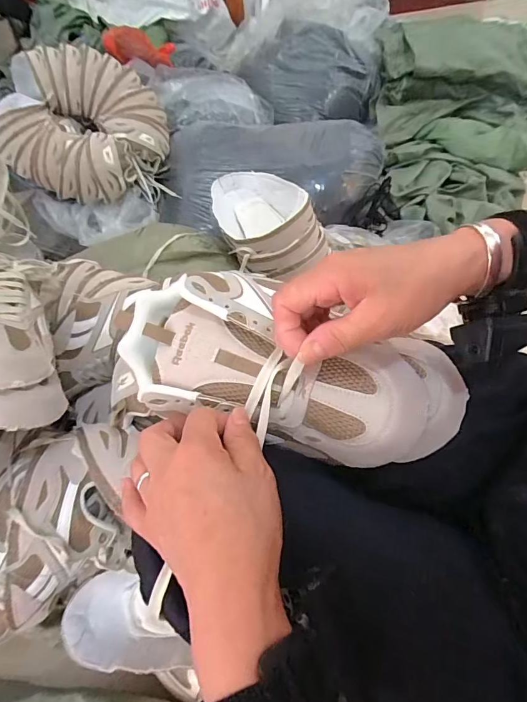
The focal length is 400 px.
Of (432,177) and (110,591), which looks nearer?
(110,591)

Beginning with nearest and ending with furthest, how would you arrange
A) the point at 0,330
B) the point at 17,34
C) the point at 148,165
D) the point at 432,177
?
the point at 0,330
the point at 148,165
the point at 432,177
the point at 17,34

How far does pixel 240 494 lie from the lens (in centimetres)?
22.2

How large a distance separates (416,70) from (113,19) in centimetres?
118.2

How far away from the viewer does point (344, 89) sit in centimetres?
118.7

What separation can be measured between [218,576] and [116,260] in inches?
25.63

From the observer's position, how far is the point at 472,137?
3.675 feet

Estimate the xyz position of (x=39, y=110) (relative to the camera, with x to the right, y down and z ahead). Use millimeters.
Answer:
(-507, -547, 917)

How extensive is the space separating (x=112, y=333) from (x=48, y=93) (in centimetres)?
75.3

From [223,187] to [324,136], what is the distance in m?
0.37

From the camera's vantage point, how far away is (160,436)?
276 millimetres

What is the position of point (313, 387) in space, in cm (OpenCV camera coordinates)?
(3.6, 2.6, 28.8)

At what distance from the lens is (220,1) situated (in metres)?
1.49

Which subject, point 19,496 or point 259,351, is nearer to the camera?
point 259,351

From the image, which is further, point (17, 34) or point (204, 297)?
point (17, 34)

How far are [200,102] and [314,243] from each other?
697 millimetres

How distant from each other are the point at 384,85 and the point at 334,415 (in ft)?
4.40

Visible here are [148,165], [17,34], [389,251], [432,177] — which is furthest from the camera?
[17,34]

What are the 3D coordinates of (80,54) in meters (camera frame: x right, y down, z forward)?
(-0.419, -0.683, 0.919)

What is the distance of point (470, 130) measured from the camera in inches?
44.38

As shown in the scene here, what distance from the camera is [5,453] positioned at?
1.359ft

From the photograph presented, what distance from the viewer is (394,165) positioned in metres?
1.15

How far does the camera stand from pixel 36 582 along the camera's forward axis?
1.408ft
